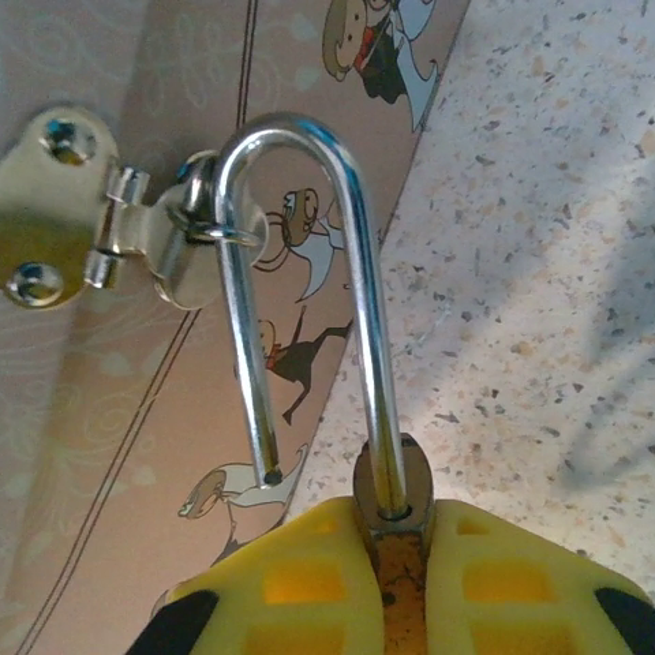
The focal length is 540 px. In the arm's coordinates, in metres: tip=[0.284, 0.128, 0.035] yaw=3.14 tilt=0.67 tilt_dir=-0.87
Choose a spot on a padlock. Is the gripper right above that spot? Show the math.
Padlock: pixel (370, 341)
Spot straight below the gripper: (462, 494)
Offset right in the picture ≈ 0.010 m (as if seen from straight overhead; perspective puts the point's pixel left of the landing spot)
Offset up in the picture ≈ 0.032 m
Picture right, in the arm's axes = (cos(yaw), sin(yaw)) = (cos(3.14), sin(3.14)) = (-1.000, 0.002)
Picture up, in the arm's axes = (-sin(yaw), cos(yaw)) = (-0.002, -1.000)
Move = offset right × picture right + offset up × picture up = 0.010 × (-1.000, 0.002) + 0.032 × (-0.002, -1.000) = (-0.010, -0.032) m
Goal = tip + move = (0.284, 0.128) + (-0.010, -0.032) = (0.274, 0.096) m
Distance to move = √((-0.010)² + (-0.032)²) = 0.034 m
Lined up (within 0.02 m)? 0.034 ≥ 0.02, so no
